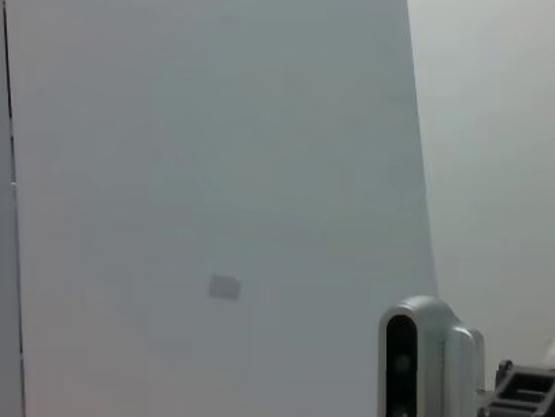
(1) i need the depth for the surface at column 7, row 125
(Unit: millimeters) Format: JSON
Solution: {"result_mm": 820}
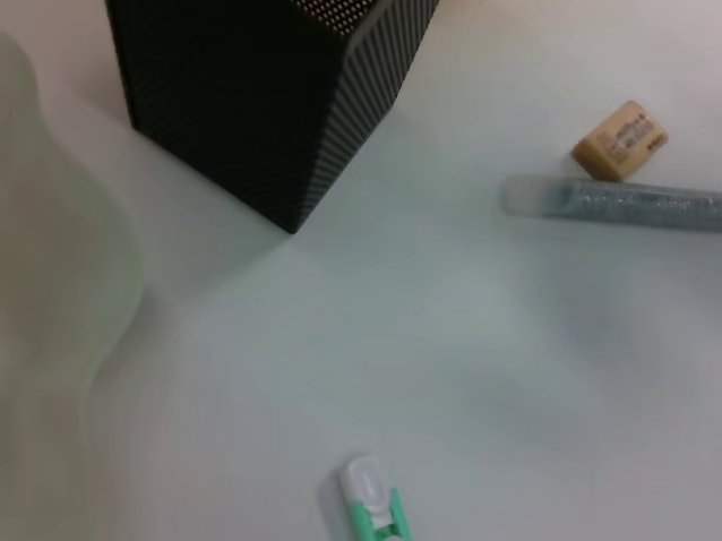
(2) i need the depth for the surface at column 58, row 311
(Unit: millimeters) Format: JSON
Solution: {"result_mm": 208}
